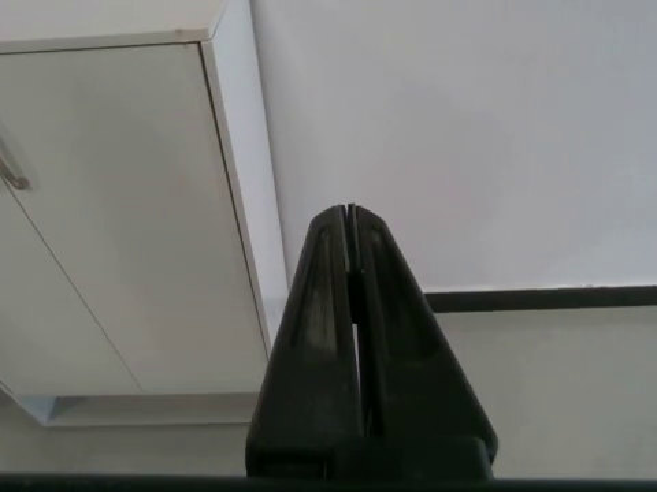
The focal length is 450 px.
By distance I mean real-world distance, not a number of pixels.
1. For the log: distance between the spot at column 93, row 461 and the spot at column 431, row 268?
834 mm
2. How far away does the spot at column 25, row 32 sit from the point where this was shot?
406 mm
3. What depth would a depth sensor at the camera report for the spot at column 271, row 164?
834 mm
